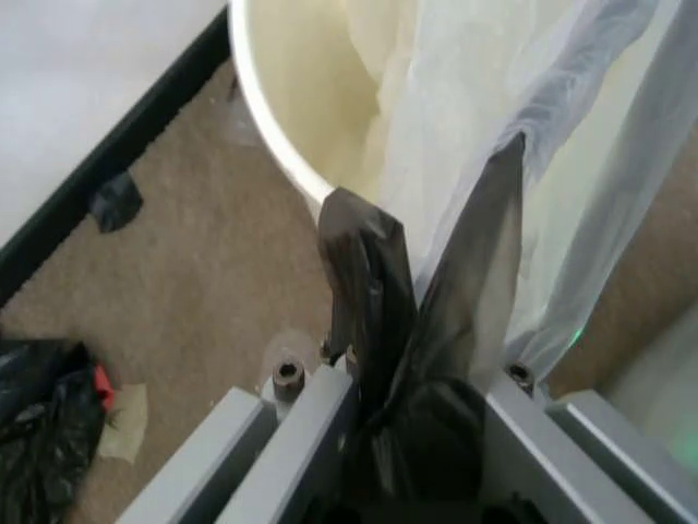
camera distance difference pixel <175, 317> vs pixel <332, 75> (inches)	4.3
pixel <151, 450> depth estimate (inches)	16.6
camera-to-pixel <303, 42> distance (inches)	11.5
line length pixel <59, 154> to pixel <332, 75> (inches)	12.9
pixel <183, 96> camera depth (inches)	19.3
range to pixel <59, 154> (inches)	16.1
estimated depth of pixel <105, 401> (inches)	16.5
